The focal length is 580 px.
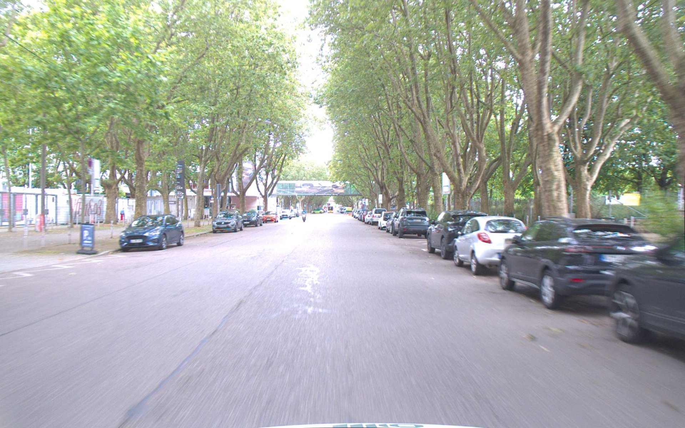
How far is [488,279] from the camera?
1439 centimetres

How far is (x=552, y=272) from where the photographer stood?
9.85 metres

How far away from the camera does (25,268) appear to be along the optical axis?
57.9ft

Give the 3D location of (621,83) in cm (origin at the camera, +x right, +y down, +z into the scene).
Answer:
(1547, -684, 3258)

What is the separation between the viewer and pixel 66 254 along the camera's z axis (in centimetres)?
2228

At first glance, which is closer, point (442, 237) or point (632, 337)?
point (632, 337)

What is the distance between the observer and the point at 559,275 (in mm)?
9509

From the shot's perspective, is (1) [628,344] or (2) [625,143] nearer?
(1) [628,344]

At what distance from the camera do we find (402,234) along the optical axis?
33392 millimetres

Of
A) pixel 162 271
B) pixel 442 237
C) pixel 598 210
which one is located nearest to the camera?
pixel 162 271

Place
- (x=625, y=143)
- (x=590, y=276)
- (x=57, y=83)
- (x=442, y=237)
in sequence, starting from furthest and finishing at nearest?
(x=625, y=143) → (x=57, y=83) → (x=442, y=237) → (x=590, y=276)

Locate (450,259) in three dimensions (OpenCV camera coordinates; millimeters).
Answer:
(3527, 1621, 19879)

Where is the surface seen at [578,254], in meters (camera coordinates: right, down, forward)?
(3.69, 0.67, 9.22)

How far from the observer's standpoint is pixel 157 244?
2423 centimetres

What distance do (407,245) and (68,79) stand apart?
15.7m

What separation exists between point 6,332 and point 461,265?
12793 millimetres

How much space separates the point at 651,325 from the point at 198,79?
26829 millimetres

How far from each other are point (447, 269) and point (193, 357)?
11.3 meters

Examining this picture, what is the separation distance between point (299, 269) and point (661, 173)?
47485 millimetres

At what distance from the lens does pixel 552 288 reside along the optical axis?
986 cm

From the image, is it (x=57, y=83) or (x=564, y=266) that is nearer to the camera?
(x=564, y=266)

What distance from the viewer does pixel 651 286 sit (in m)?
6.80

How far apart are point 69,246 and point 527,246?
69.7 ft
